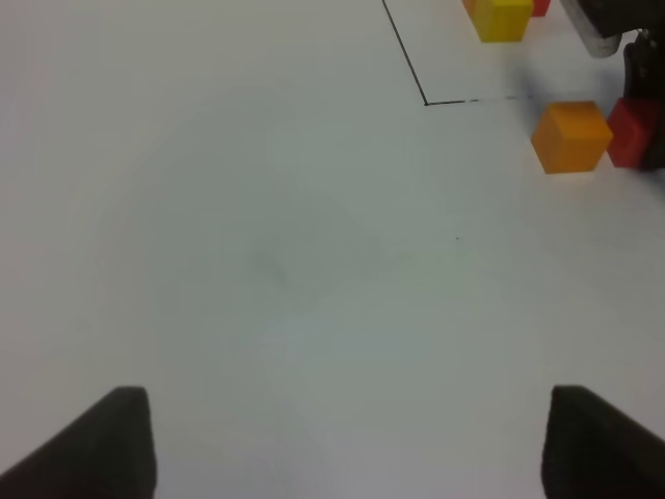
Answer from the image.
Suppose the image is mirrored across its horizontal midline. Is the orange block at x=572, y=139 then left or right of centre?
right

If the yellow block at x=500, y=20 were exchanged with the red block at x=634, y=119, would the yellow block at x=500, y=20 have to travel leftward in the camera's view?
no

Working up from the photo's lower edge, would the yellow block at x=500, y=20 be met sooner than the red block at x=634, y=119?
no

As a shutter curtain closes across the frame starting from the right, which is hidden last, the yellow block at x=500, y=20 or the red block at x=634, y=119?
the yellow block

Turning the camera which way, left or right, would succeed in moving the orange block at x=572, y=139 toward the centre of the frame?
right

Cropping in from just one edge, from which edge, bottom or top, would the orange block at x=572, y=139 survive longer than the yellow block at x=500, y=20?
top

